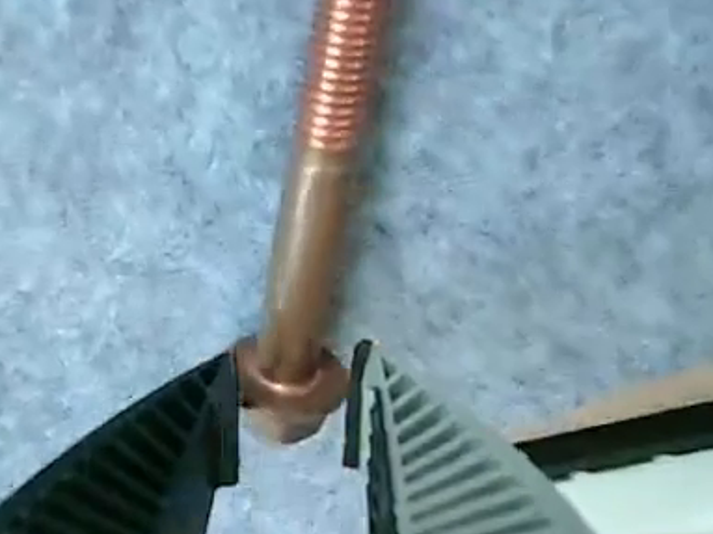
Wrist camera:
Looking at this photo, what's the depth of the point at (166, 360), in mm? roughly 134 mm
Depth of the point at (51, 354) from the viewer, in mm? roughly 130 mm
Length of the straight line joining the point at (51, 354) and the point at (166, 360), in mm? roughly 18 mm
